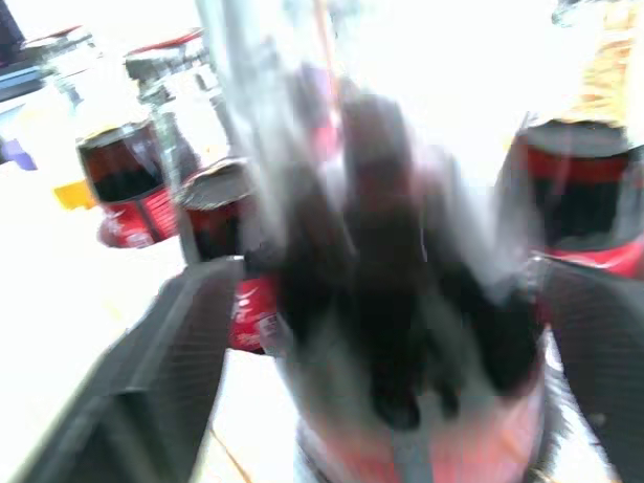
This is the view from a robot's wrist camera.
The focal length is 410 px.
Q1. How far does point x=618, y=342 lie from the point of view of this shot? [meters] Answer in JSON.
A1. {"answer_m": 0.069}

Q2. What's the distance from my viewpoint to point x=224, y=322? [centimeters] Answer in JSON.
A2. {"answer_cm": 8.5}

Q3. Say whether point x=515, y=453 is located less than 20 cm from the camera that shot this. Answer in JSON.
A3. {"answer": true}

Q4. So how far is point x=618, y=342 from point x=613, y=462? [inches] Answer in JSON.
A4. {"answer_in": 0.8}

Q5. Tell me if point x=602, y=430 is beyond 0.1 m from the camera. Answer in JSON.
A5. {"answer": false}

